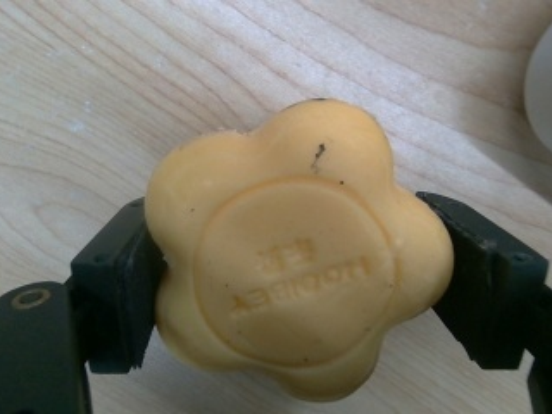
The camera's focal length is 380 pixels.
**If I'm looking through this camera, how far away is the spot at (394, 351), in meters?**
Approximately 0.125 meters

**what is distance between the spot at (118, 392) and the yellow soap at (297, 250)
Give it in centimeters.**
Approximately 10.2 centimeters

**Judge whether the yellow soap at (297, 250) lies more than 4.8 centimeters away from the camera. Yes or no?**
Yes

